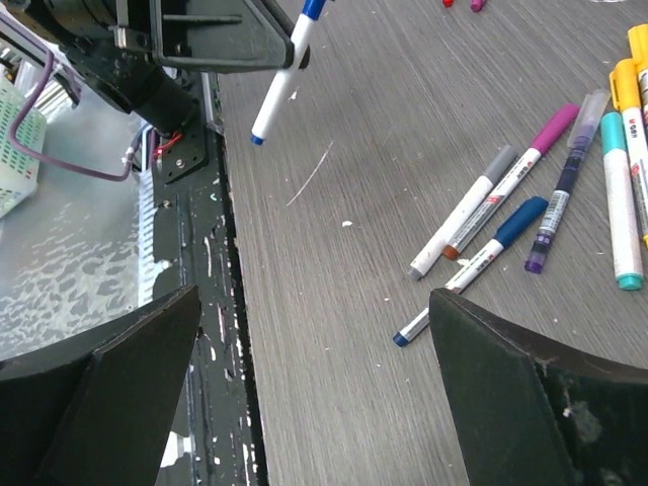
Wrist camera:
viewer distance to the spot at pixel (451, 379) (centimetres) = 12.5
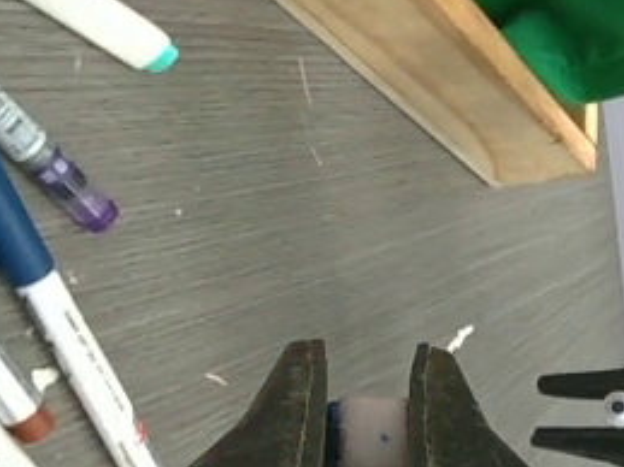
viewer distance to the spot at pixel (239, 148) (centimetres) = 30.2
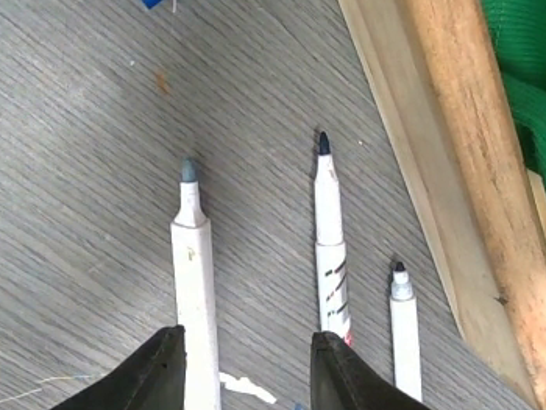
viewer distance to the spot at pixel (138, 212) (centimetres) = 19.5
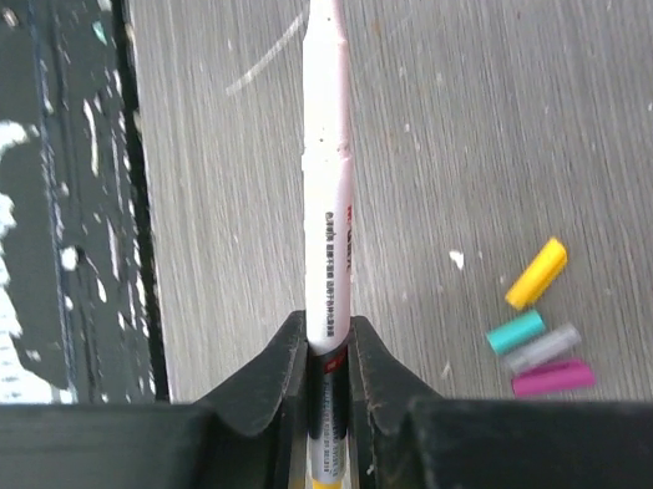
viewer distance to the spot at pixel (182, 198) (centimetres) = 32.1
